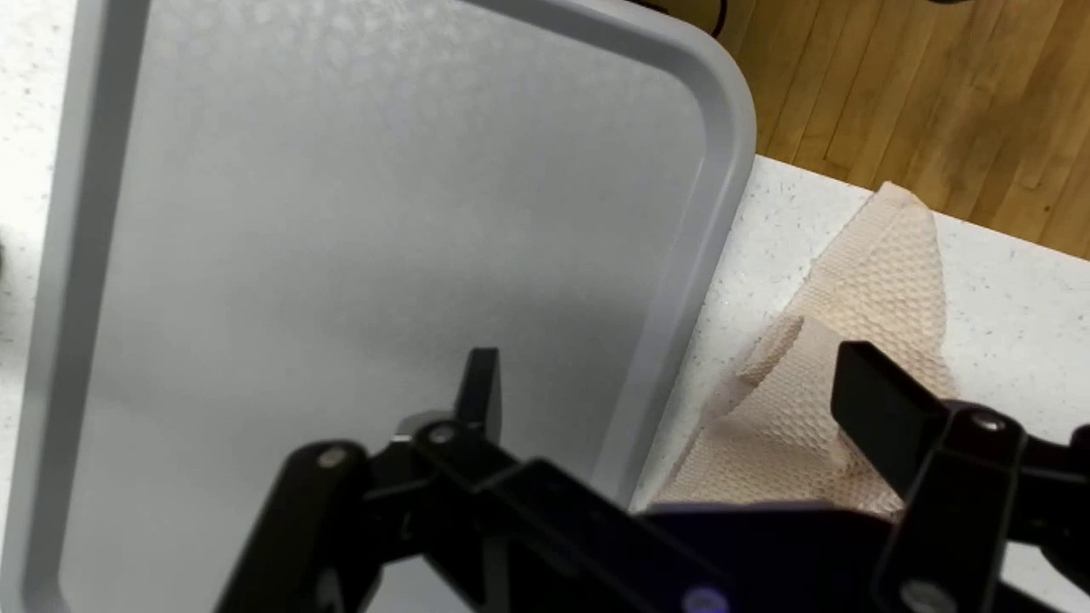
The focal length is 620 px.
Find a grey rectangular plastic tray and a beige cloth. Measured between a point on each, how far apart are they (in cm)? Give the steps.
Grey rectangular plastic tray: pixel (380, 184), depth: about 30.5 cm
Beige cloth: pixel (770, 452), depth: about 32.6 cm
Offset across the image: about 24.1 cm
Depth offset = 32.6 - 30.5 = 2.1 cm
Straight-line distance = sqrt(offset across the image^2 + depth offset^2) = sqrt(24.1^2 + 2.1^2) = 24.2 cm
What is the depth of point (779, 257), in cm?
33.9
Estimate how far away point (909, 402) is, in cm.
12.5
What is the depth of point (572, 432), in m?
0.347
